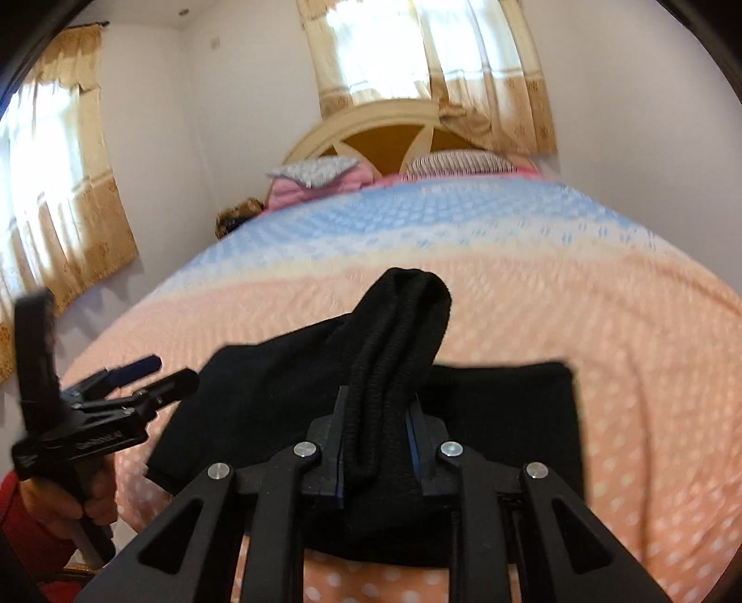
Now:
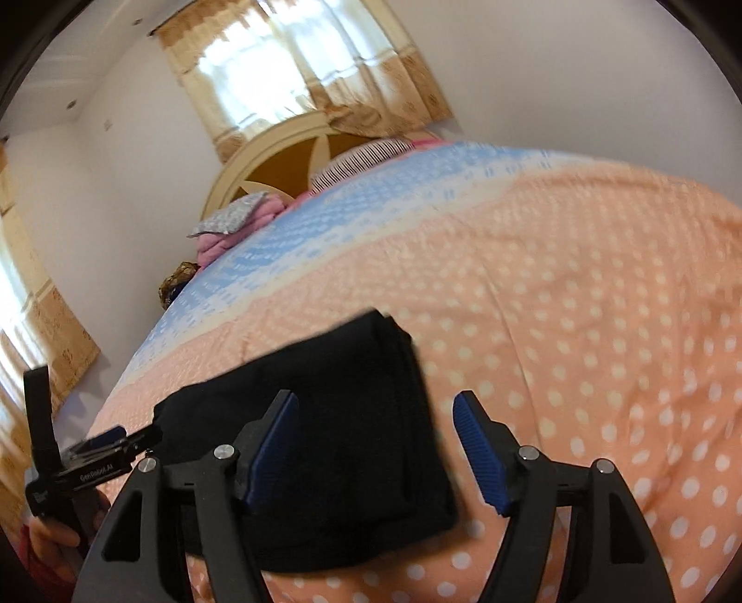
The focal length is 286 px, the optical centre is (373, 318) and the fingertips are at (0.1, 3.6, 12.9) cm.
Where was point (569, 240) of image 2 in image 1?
[679, 335]
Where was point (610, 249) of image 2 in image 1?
[706, 356]
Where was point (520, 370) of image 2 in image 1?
[644, 435]
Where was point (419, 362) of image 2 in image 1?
[577, 406]
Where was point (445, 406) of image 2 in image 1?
[590, 447]
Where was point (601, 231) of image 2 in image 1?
[701, 336]
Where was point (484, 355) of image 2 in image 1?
[620, 413]
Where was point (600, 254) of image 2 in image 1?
[700, 357]
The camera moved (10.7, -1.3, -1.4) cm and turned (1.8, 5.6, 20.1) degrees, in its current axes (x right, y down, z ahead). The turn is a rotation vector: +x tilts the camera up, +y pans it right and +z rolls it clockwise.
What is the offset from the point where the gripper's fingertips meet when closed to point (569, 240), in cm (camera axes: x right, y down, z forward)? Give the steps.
Match in image 1: (679, 335)
Lens distortion: too large to triangulate
Depth by eye ≈ 19.8 cm
Right of the camera ≈ 16.9 cm
Down from the camera ≈ -6.8 cm
From the fingertips = (right, down, depth) - fingertips = (16.9, -6.8, 19.8) - (0.1, 3.6, 12.9) = (16.8, -10.4, 6.9) cm
Between the fingers? no
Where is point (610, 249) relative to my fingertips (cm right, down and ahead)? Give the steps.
Match in image 1: (706, 356)
Lens distortion: too large to triangulate
Depth by eye ≈ 16.6 cm
Right of the camera ≈ 19.1 cm
Down from the camera ≈ -5.5 cm
From the fingertips = (right, down, depth) - fingertips = (19.1, -5.5, 16.6) - (0.1, 3.6, 12.9) = (19.0, -9.1, 3.7) cm
Between the fingers? no
